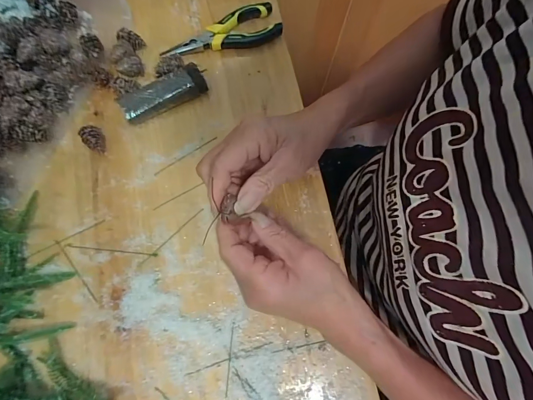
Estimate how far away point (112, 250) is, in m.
0.333
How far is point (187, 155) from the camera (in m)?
0.364
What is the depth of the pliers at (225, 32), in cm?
39.9
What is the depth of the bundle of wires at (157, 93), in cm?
37.3
